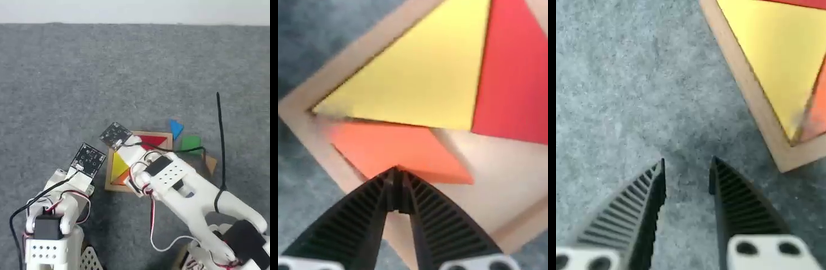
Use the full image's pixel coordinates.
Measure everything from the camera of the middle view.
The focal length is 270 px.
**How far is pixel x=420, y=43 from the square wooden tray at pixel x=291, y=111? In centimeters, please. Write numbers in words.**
Six centimetres

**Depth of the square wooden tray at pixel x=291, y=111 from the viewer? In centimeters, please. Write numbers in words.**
Twelve centimetres

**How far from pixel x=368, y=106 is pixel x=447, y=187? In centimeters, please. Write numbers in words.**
Five centimetres

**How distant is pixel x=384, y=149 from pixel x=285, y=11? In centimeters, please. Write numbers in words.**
Seven centimetres

